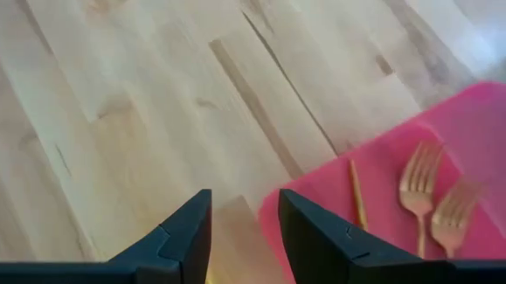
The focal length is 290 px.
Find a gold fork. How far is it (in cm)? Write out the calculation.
Position in the image: (421, 169)
Edge pixels: (399, 196), (432, 201)
Span in pixels = √((432 − 399)² + (201 − 196)²) = 33 px
Actual span ≈ 2.7 cm
Depth = focal length × actual span ÷ span in pixels = 290 × 2.7 ÷ 33 = 23.7 cm
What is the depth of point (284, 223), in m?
0.099
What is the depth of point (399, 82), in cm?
25.4
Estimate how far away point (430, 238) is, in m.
0.231
